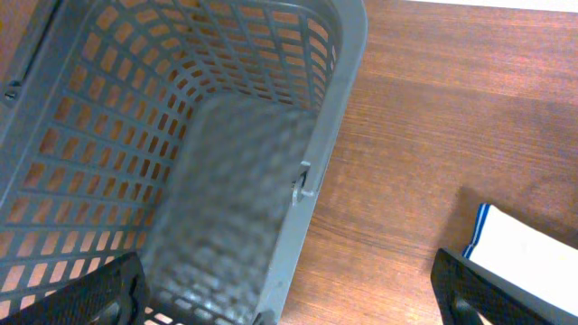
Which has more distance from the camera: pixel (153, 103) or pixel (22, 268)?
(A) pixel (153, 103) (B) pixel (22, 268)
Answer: (A) pixel (153, 103)
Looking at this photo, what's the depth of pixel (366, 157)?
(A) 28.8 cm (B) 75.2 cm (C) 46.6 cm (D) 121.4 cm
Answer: (C) 46.6 cm
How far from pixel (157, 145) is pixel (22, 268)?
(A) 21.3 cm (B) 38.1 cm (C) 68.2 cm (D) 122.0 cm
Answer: (A) 21.3 cm
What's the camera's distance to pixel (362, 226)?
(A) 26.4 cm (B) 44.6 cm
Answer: (B) 44.6 cm
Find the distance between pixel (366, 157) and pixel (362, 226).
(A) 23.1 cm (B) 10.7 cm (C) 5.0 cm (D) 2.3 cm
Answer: (B) 10.7 cm
